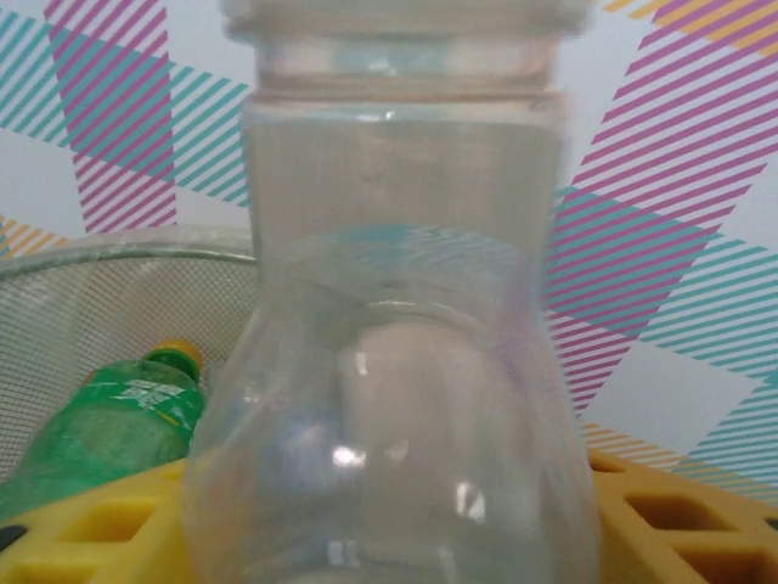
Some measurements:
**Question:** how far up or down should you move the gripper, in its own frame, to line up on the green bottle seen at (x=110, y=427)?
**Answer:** down by 5.0cm

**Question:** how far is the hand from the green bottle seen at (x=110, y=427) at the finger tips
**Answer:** 13.3cm

